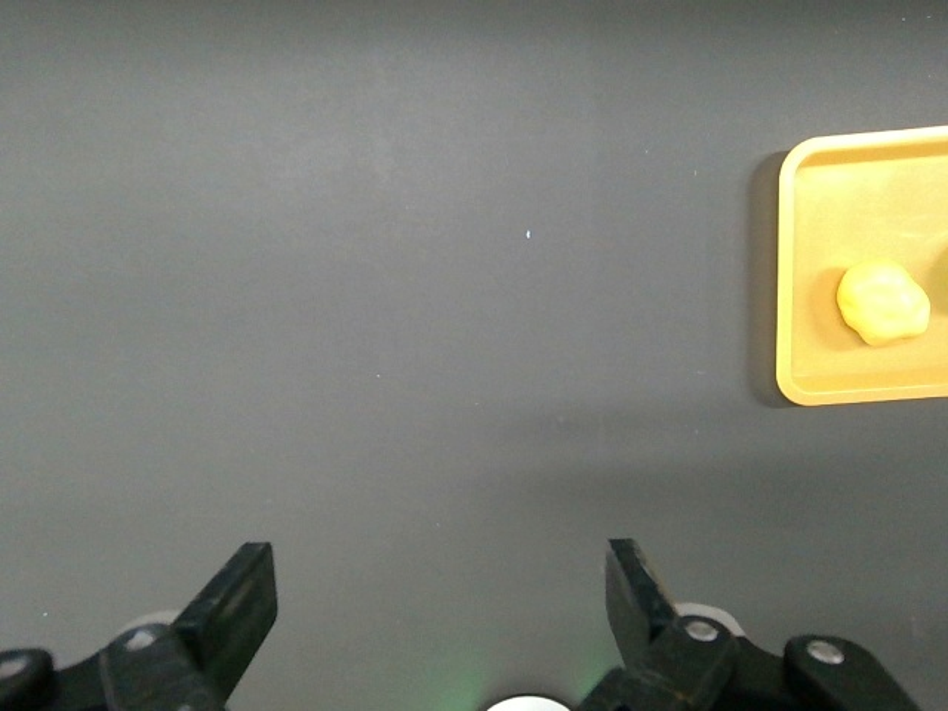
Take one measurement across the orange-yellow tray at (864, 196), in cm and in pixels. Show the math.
Physical span ≈ 26.2 cm
Edge pixels: (862, 134), (862, 400)
Apparent span = 400 − 134 = 266 px
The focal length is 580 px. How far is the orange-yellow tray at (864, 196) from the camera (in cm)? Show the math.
Depth = focal length × physical span ÷ apparent span = 580 × 26.2 ÷ 266 = 57.1 cm
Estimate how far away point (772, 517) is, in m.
0.638
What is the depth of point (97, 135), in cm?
58.7
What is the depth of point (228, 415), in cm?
63.6
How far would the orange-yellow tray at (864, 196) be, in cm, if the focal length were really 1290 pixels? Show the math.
Depth = focal length × physical span ÷ apparent span = 1290 × 26.2 ÷ 266 = 127.1 cm
